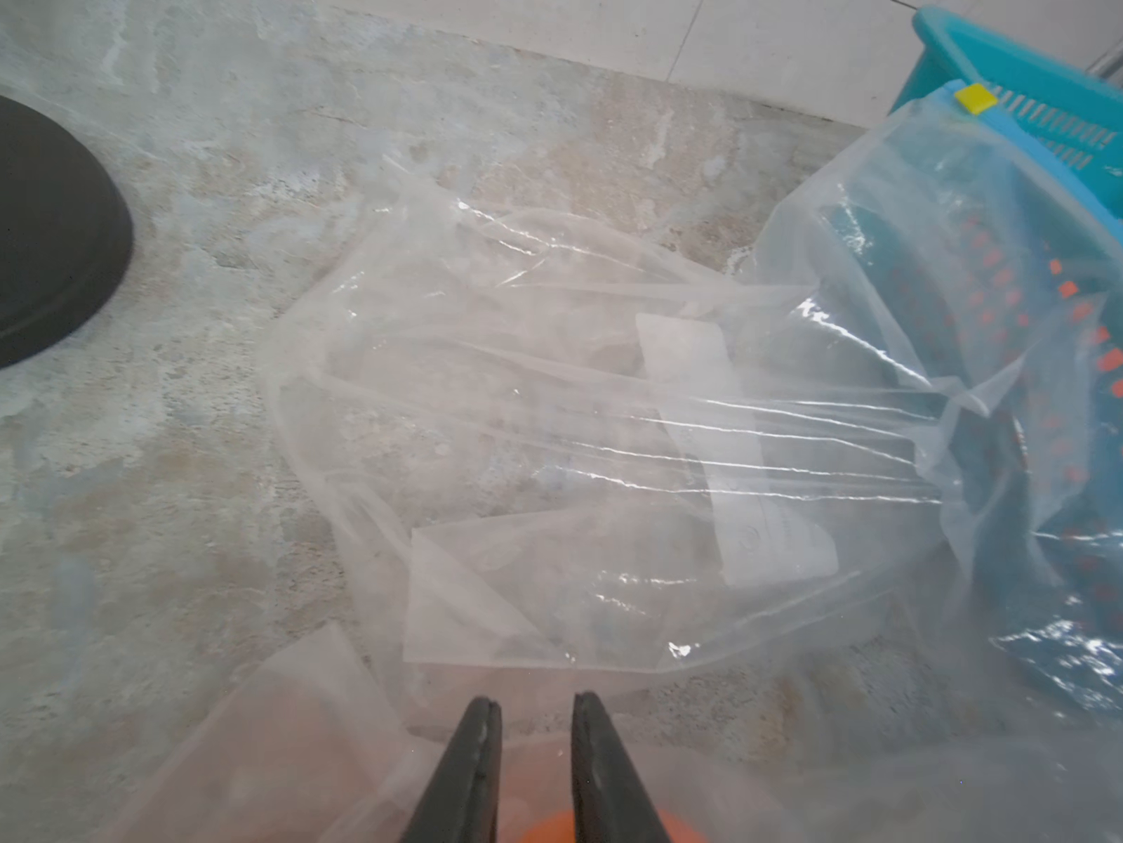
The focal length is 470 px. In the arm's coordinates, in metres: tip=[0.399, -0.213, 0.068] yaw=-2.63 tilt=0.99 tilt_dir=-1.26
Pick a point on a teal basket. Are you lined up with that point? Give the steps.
Teal basket: at (1059, 95)
Spot straight below the gripper: (489, 701)
Gap right in the picture ≈ 0.318 m
Gap up in the picture ≈ 0.303 m
Picture right, in the arm's axes = (cos(yaw), sin(yaw)) = (cos(-2.63), sin(-2.63)) = (-0.872, -0.490)
Picture up, in the arm's axes = (-sin(yaw), cos(yaw)) = (0.490, -0.872)
Move = gap right · picture right + gap up · picture up = 0.318 · (-0.872, -0.490) + 0.303 · (0.490, -0.872) = (-0.129, -0.420) m
Target = tip + move = (0.399, -0.213) + (-0.129, -0.420) = (0.270, -0.633) m
Distance to move = √((-0.129)² + (-0.420)²) = 0.439 m
Lined up (within 0.02 m)? 0.439 ≥ 0.02, so no
